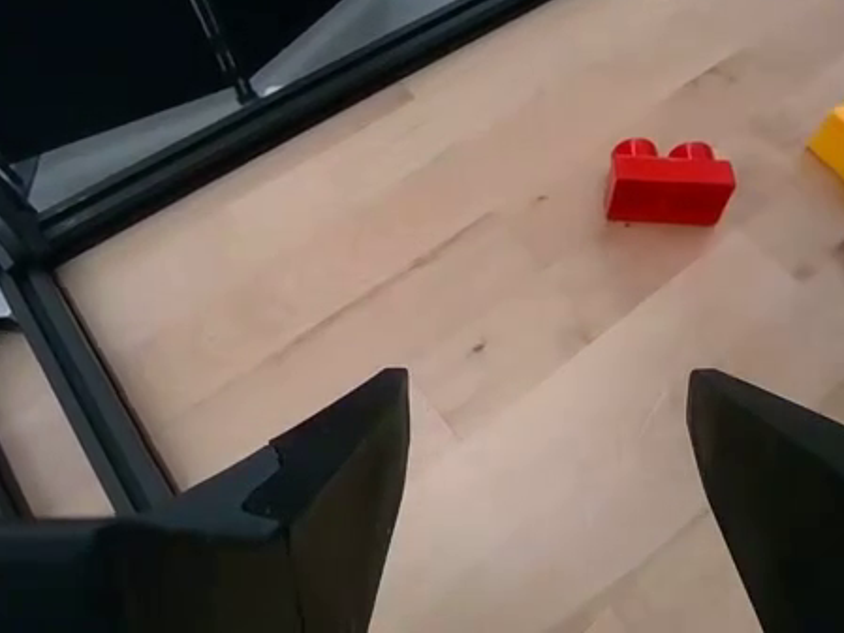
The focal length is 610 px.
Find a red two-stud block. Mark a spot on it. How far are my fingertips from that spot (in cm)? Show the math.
Where the fingertips would meet: at (550, 407), depth ≈ 11.0 cm
Red two-stud block: at (668, 181), depth ≈ 32.1 cm
Ahead = object depth - fingertip depth = 32.1 - 11.0 = 21.1 cm
Right of the fingertips ≈ 8.2 cm
Down from the fingertips ≈ -8.2 cm
Distance = sqrt(ahead^2 + right^2 + down^2) = sqrt(21.1^2 + 8.2^2 + (-8.2)^2) = 24.1 cm
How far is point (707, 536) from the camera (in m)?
0.27
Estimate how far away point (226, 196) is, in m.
0.35
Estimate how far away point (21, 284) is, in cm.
30.6
